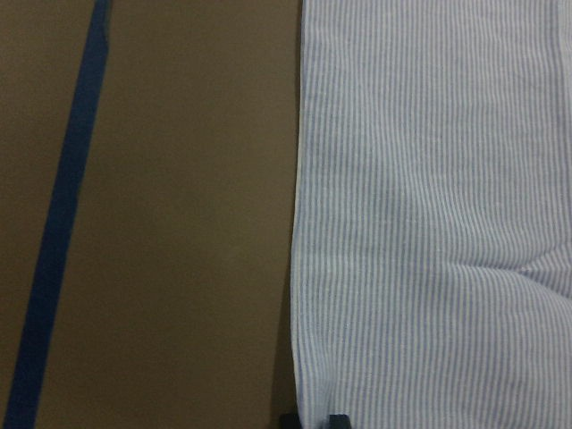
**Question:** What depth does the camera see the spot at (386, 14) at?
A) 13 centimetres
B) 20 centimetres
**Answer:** B

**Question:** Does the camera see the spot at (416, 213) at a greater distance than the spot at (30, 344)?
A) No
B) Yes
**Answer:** B

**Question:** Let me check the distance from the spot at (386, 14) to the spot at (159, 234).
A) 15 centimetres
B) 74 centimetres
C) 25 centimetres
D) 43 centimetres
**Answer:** A

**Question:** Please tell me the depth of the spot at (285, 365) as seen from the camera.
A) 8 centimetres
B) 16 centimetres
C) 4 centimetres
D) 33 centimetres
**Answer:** B

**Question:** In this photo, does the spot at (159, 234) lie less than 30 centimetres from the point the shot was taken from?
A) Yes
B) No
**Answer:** A

